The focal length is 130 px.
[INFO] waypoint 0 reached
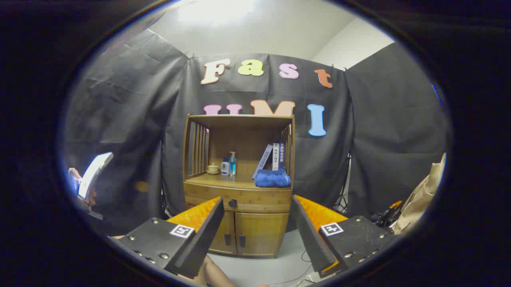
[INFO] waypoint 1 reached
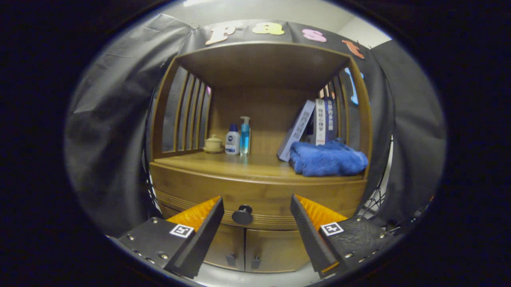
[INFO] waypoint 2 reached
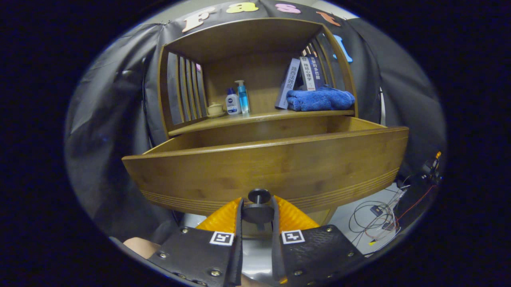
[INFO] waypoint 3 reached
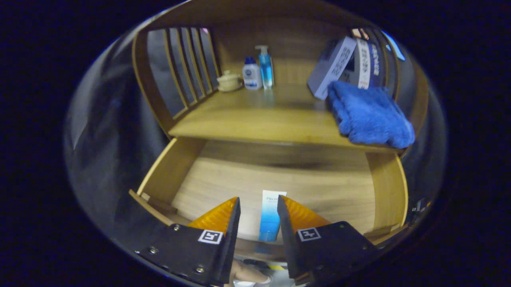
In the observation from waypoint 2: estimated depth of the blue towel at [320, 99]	27.3 centimeters
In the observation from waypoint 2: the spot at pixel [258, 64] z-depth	54.2 centimeters
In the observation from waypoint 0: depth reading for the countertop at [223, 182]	66.0 centimeters
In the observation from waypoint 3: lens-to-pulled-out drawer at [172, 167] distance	26.5 centimeters
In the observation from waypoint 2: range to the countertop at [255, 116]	30.6 centimeters
